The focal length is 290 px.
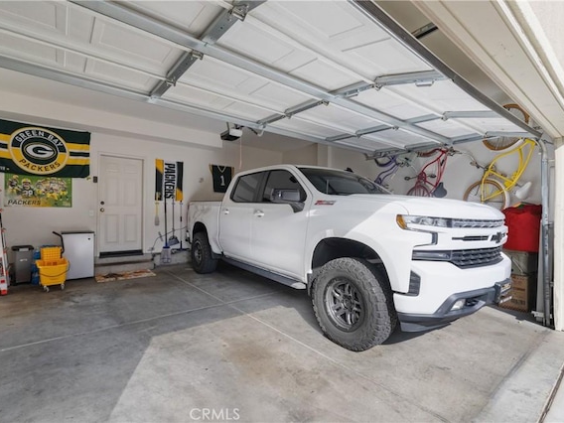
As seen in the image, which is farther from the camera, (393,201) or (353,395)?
(393,201)

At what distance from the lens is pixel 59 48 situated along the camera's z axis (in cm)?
221

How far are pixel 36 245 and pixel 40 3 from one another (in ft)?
16.0

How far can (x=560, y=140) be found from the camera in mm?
3389

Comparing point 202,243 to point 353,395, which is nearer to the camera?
point 353,395

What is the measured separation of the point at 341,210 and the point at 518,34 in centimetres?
175

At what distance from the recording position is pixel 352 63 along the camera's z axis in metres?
2.42

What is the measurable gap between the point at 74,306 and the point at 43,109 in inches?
131

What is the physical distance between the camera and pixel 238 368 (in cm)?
232

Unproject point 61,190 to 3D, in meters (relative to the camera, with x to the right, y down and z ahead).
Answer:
(-4.15, -0.40, 5.45)

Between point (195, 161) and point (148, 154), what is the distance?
1.09 meters

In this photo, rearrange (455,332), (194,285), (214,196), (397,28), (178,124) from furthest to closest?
1. (214,196)
2. (178,124)
3. (194,285)
4. (455,332)
5. (397,28)

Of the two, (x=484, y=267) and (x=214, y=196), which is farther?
(x=214, y=196)

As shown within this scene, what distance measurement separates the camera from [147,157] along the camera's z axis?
6420 mm

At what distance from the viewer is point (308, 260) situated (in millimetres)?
3109

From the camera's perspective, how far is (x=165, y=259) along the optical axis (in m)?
6.44

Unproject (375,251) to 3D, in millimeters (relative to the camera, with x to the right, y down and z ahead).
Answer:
(802, 345, 2500)

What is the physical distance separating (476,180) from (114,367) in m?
5.56

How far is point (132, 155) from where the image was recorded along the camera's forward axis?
6235mm

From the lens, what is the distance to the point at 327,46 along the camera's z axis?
2.18m

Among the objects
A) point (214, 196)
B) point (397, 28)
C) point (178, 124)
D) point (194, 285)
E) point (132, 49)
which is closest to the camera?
point (397, 28)

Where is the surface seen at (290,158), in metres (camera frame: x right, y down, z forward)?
(0.24, -1.56, 8.56)

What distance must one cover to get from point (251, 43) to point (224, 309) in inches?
115
